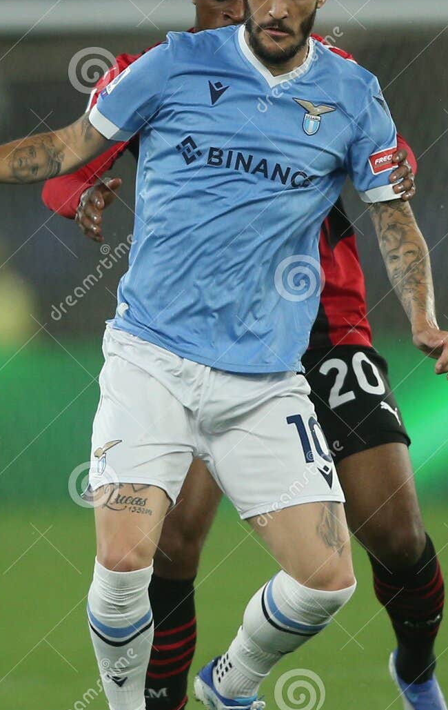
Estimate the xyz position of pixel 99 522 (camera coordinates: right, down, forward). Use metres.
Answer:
(-0.29, 0.39, 6.99)

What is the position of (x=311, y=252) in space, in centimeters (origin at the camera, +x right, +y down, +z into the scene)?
(23, -26, 771)

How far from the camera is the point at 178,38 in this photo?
7629 millimetres

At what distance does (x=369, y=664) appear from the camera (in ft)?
40.2

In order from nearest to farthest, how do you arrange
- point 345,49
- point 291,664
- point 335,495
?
point 335,495
point 291,664
point 345,49

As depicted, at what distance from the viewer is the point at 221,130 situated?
24.5 ft

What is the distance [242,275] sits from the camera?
7356 mm

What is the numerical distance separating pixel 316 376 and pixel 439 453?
414 inches

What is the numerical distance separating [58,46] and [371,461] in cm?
1042

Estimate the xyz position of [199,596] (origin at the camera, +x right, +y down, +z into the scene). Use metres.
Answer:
(-0.12, 1.20, 14.92)

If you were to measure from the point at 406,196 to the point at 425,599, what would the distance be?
161cm

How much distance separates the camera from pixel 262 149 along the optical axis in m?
7.46

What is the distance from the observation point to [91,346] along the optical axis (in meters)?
19.3

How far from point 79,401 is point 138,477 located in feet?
39.6

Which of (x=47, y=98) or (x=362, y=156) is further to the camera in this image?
(x=47, y=98)

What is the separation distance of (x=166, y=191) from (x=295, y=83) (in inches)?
17.3

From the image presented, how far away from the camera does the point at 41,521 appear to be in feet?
64.5

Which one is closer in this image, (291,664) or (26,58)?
(291,664)

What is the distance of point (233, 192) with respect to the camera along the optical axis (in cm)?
743

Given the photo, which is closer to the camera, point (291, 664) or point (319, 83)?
point (319, 83)

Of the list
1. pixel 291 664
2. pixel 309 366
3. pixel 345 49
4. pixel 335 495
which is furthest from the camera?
pixel 345 49

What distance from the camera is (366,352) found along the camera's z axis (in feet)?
29.4

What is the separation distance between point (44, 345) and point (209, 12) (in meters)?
10.2
